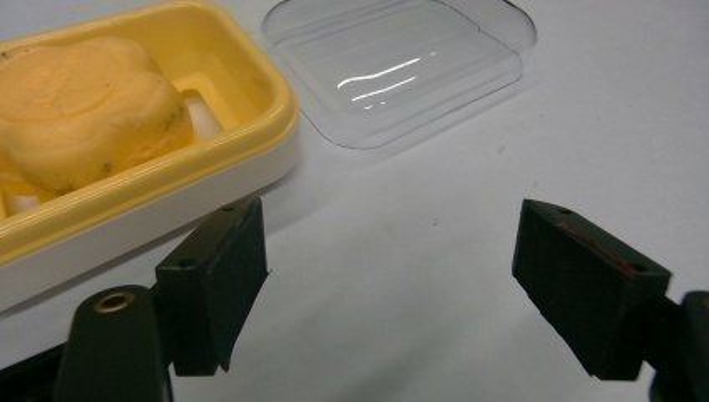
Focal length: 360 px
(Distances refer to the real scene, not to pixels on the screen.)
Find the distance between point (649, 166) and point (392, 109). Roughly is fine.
About 12cm.
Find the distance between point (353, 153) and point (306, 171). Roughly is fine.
About 2cm.
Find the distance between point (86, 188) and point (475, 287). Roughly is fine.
About 13cm.
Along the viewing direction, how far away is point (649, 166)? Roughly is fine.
About 17cm.
